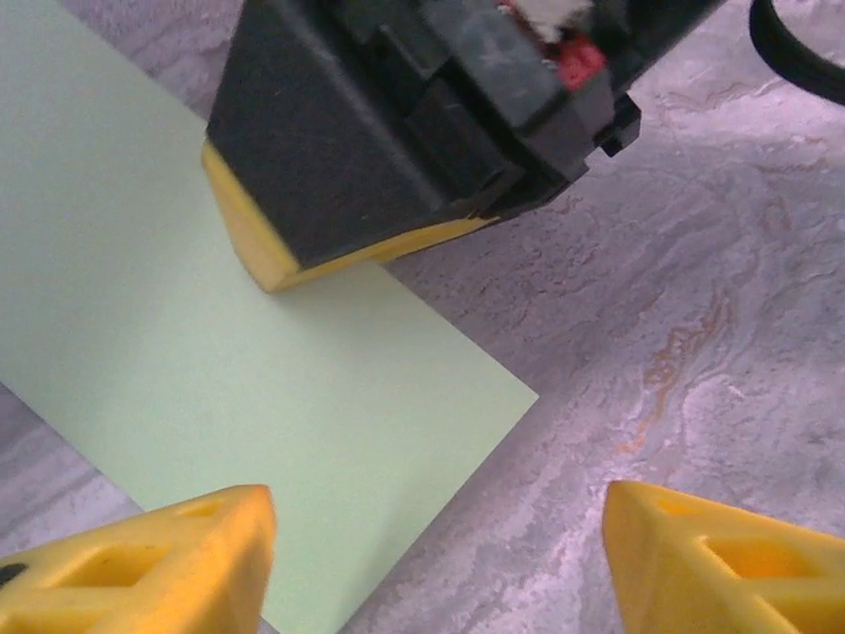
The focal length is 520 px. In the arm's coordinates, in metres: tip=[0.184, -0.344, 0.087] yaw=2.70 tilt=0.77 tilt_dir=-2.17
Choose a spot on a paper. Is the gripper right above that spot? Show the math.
Paper: pixel (333, 392)
Where the gripper would land: (406, 502)
Error right in the picture: about -0.021 m
Error up in the picture: about 0.031 m
Picture right, in the arm's axes = (cos(yaw), sin(yaw)) = (cos(2.70), sin(2.70)) = (-0.904, 0.427)
Picture up, in the arm's axes = (-sin(yaw), cos(yaw)) = (-0.427, -0.904)
Move = error right * picture right + error up * picture up = -0.021 * (-0.904, 0.427) + 0.031 * (-0.427, -0.904) = (0.006, -0.037) m
Goal = tip + move = (0.184, -0.344) + (0.006, -0.037) = (0.190, -0.381) m
Distance to move = sqrt(0.006^2 + (-0.037)^2) = 0.037 m
Lined up (within 0.02 m)? 0.037 >= 0.02, so no
